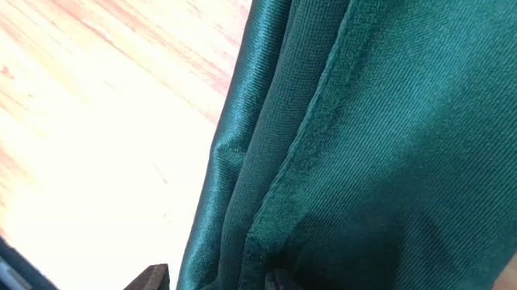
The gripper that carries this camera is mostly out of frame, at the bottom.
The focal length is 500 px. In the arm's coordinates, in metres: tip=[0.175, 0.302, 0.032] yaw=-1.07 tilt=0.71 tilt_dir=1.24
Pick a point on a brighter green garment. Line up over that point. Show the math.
Brighter green garment: pixel (449, 61)
Spot straight below the gripper: (214, 277)
Gap right in the picture ≈ 0.055 m
Gap up in the picture ≈ 0.062 m
Picture right, in the arm's axes = (cos(yaw), sin(yaw)) = (cos(-1.07), sin(-1.07)) = (0.480, -0.877)
Picture up, in the arm's axes = (-sin(yaw), cos(yaw)) = (0.877, 0.480)
Move = gap right × picture right + gap up × picture up = 0.055 × (0.480, -0.877) + 0.062 × (0.877, 0.480) = (0.081, -0.018) m
Target = tip + move = (0.175, 0.302) + (0.081, -0.018) = (0.256, 0.284) m
Length of the move = √(0.081² + (-0.018)²) = 0.083 m
Lined up to begin with (within 0.02 m)? 0.083 ≥ 0.02, so no
